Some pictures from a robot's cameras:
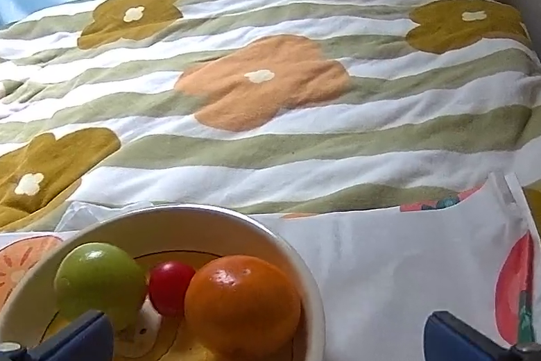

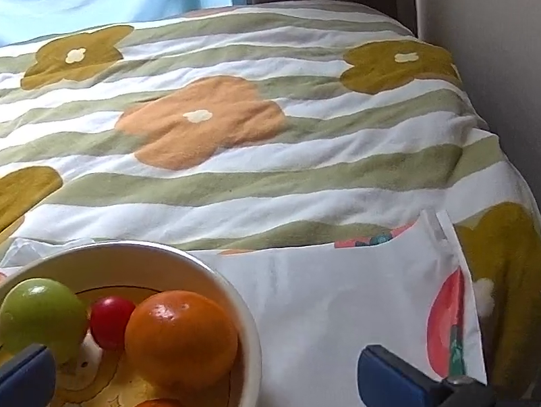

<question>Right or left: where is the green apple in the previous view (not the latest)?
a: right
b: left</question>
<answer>b: left</answer>
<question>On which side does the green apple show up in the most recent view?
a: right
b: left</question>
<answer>b: left</answer>
